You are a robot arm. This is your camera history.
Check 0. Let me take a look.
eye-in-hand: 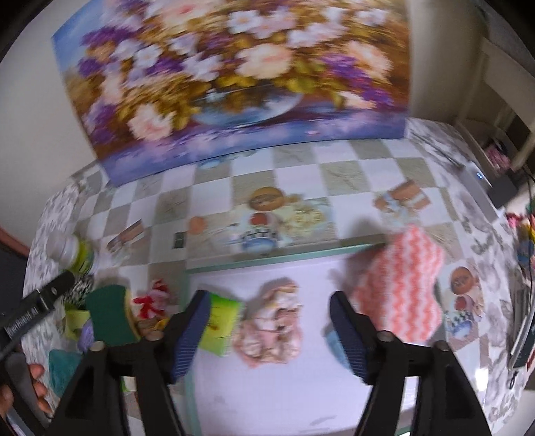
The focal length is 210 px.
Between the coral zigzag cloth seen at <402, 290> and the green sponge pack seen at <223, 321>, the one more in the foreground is the coral zigzag cloth.
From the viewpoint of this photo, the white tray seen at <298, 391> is 170mm away.
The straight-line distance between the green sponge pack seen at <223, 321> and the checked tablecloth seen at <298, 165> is 238mm.
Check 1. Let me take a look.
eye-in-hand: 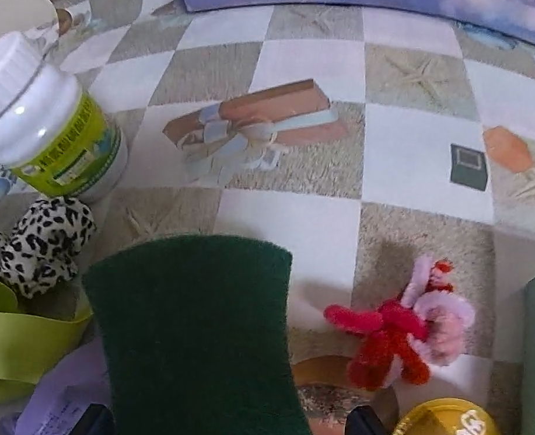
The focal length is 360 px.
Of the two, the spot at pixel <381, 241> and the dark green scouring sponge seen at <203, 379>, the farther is the spot at pixel <381, 241>.
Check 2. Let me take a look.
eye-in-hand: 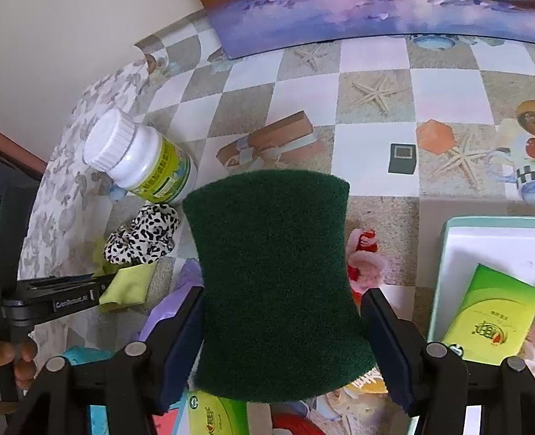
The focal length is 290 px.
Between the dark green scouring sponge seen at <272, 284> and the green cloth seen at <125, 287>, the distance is 181mm.
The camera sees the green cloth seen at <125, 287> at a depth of 229mm.
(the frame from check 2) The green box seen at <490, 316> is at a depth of 115mm.
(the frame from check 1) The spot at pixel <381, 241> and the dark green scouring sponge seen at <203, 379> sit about 96mm from each other.
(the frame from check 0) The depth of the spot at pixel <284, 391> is 173mm.
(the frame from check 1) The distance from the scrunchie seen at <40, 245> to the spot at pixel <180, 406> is 96mm.
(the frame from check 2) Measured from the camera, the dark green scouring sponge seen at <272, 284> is 105mm away.
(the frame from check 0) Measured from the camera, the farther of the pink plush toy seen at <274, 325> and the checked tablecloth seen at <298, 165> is the checked tablecloth.
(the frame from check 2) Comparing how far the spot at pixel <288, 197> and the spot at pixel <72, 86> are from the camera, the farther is the spot at pixel <72, 86>.
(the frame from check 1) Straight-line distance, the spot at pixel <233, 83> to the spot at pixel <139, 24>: 150mm.
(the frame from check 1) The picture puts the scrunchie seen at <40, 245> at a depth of 132mm.
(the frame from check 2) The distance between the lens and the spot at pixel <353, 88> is 230mm.
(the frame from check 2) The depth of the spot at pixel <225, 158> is 267mm.
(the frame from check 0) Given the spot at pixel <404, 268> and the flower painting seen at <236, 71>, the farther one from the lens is the flower painting seen at <236, 71>.
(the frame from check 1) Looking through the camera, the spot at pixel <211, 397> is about 90mm away.
